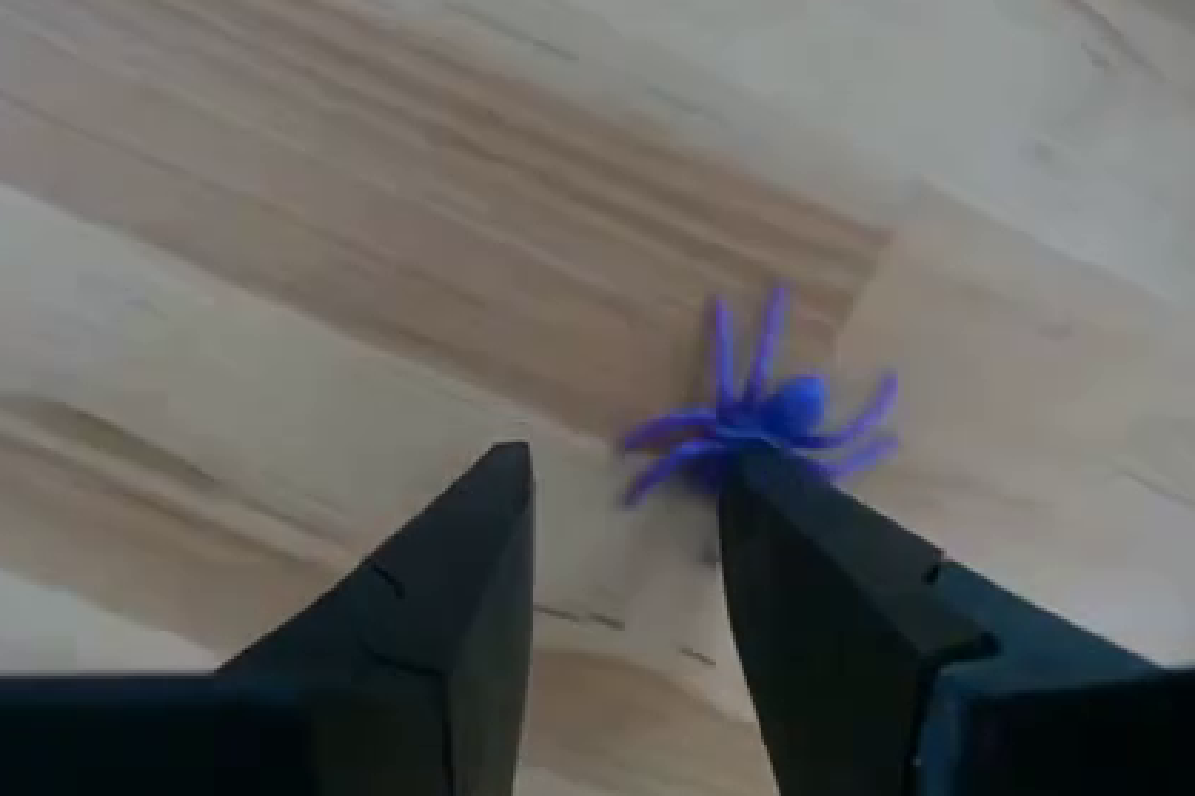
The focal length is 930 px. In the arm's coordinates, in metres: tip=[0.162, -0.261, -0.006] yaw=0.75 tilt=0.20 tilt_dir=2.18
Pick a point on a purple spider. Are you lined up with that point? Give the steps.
Purple spider: pixel (757, 420)
Spot straight below the gripper: (634, 466)
Offset right in the picture ≈ 0.015 m
Offset up in the picture ≈ 0.005 m
Picture right, in the arm's axes = (cos(yaw), sin(yaw)) = (cos(0.75), sin(0.75)) = (0.732, 0.682)
Picture up, in the arm's axes = (-sin(yaw), cos(yaw)) = (-0.682, 0.732)
Move = offset right × picture right + offset up × picture up = 0.015 × (0.732, 0.682) + 0.005 × (-0.682, 0.732) = (0.008, 0.014) m
Target = tip + move = (0.162, -0.261) + (0.008, 0.014) = (0.170, -0.247) m
Length of the move = √(0.008² + 0.014²) = 0.016 m
Lined up (within 0.02 m)? 0.016 < 0.02, so yes
